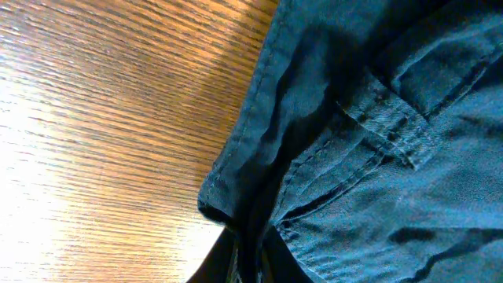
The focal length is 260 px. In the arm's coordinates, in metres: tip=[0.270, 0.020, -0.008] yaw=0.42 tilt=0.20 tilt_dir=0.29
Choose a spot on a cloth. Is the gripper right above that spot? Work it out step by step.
Cloth: pixel (351, 192)
Where the gripper would land: (249, 232)
Offset right in the picture ~ 0.040 m
Offset up in the picture ~ 0.013 m
Picture right, in the arm's axes = (cos(yaw), sin(yaw)) = (cos(0.42), sin(0.42)) = (0.913, 0.408)
Picture up, in the arm's axes = (-sin(yaw), cos(yaw)) = (-0.408, 0.913)
Move = offset right * picture right + offset up * picture up = 0.040 * (0.913, 0.408) + 0.013 * (-0.408, 0.913) = (0.031, 0.028) m
Goal = tip + move = (0.270, 0.020) + (0.031, 0.028) = (0.301, 0.048) m
Length of the move = sqrt(0.031**2 + 0.028**2) = 0.042 m
Lined up (within 0.02 m)? 0.042 >= 0.02, so no
